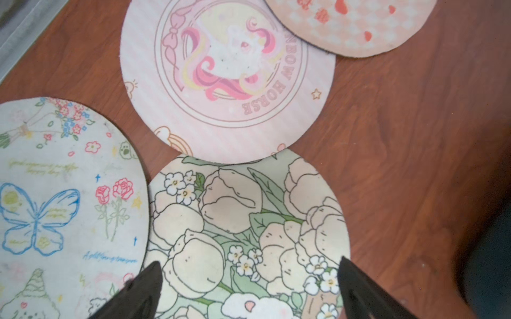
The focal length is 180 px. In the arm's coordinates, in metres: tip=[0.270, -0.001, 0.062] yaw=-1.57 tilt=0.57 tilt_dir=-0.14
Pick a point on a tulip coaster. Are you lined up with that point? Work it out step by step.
Tulip coaster: pixel (248, 235)
Where the gripper would land: (246, 237)
Error right in the image ~ 0.001 m
Error up in the image ~ 0.002 m
Image right, in the arm's axes = (cos(yaw), sin(yaw)) = (cos(-1.57), sin(-1.57)) = (0.001, -1.000)
Image up, in the arm's axes = (-sin(yaw), cos(yaw)) = (1.000, 0.001)
Move = error right * image right + error up * image up = 0.001 * (0.001, -1.000) + 0.002 * (1.000, 0.001) = (0.002, -0.001) m
Target = tip + move = (0.270, -0.001) + (0.002, -0.001) = (0.272, -0.002) m
Length of the move = sqrt(0.002**2 + (-0.001)**2) = 0.002 m
Lined up (within 0.02 m)? 0.002 < 0.02, so yes
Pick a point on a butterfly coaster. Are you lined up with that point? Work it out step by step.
Butterfly coaster: pixel (64, 207)
Where the gripper would land: (246, 237)
Error right in the image ~ -0.138 m
Error up in the image ~ 0.024 m
Image right, in the arm's axes = (cos(yaw), sin(yaw)) = (cos(-1.57), sin(-1.57)) = (0.001, -1.000)
Image up, in the arm's axes = (-sin(yaw), cos(yaw)) = (1.000, 0.001)
Move = error right * image right + error up * image up = -0.138 * (0.001, -1.000) + 0.024 * (1.000, 0.001) = (0.024, 0.138) m
Target = tip + move = (0.270, -0.001) + (0.024, 0.138) = (0.294, 0.137) m
Length of the move = sqrt(0.024**2 + 0.138**2) = 0.140 m
Lined up (within 0.02 m)? 0.140 >= 0.02, so no
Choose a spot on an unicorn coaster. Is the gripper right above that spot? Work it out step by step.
Unicorn coaster: pixel (226, 75)
Where the gripper would land: (246, 237)
Error right in the image ~ -0.017 m
Error up in the image ~ 0.123 m
Image right, in the arm's axes = (cos(yaw), sin(yaw)) = (cos(-1.57), sin(-1.57)) = (0.001, -1.000)
Image up, in the arm's axes = (-sin(yaw), cos(yaw)) = (1.000, 0.001)
Move = error right * image right + error up * image up = -0.017 * (0.001, -1.000) + 0.123 * (1.000, 0.001) = (0.123, 0.017) m
Target = tip + move = (0.270, -0.001) + (0.123, 0.017) = (0.393, 0.016) m
Length of the move = sqrt(0.123**2 + 0.017**2) = 0.124 m
Lined up (within 0.02 m)? 0.124 >= 0.02, so no
